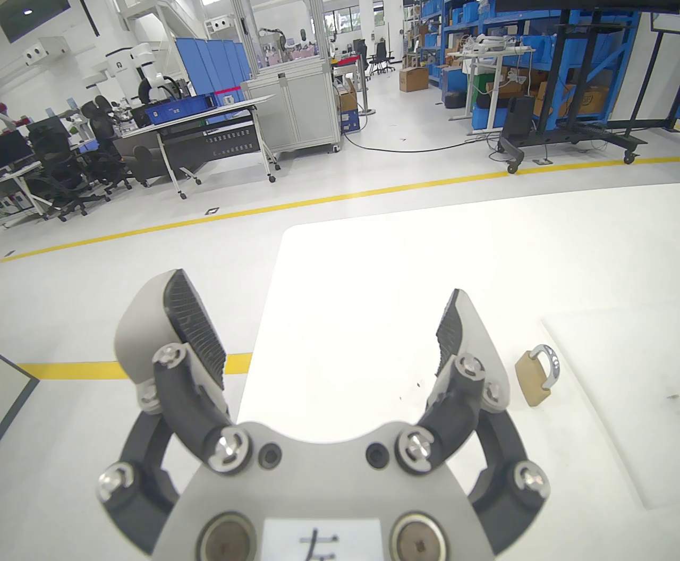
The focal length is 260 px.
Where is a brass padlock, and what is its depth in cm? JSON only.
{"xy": [534, 384], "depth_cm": 23.6}
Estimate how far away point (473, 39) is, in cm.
228.8
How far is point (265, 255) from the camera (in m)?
1.737
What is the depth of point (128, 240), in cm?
225.2
